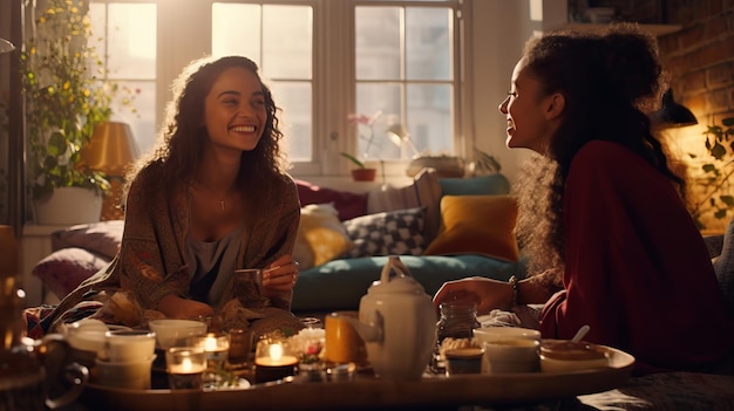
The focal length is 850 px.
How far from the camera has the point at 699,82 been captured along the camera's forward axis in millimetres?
4523

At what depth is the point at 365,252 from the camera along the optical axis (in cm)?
405

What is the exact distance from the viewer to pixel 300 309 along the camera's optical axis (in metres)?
3.64

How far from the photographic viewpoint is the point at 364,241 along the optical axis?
4082 millimetres

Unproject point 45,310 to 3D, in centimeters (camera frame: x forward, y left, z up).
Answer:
(243, 92, -30)

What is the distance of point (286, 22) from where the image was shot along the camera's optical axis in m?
5.00

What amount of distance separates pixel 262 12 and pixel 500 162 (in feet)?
5.43

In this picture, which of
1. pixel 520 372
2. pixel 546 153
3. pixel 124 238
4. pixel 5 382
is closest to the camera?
pixel 5 382

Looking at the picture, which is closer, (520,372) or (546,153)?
(520,372)

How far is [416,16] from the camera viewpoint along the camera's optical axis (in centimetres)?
511

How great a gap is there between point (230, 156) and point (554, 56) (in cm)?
101

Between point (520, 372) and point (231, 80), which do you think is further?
point (231, 80)

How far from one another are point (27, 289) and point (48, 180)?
0.59 m

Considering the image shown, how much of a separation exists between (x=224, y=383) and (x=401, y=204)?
3.17 metres

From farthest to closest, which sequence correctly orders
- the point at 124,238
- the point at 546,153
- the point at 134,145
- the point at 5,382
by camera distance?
the point at 134,145
the point at 124,238
the point at 546,153
the point at 5,382

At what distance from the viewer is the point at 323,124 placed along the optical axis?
196 inches

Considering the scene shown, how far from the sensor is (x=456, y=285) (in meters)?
2.01

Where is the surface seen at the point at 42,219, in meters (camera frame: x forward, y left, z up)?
(4.43, 1.69, -0.07)

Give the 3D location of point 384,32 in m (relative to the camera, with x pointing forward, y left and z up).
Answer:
(5.07, -0.10, 1.04)

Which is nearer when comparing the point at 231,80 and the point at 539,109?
the point at 539,109

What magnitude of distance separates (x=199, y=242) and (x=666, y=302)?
50.1 inches

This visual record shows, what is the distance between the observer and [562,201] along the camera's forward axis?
182 centimetres

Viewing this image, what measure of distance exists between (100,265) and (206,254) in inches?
56.0
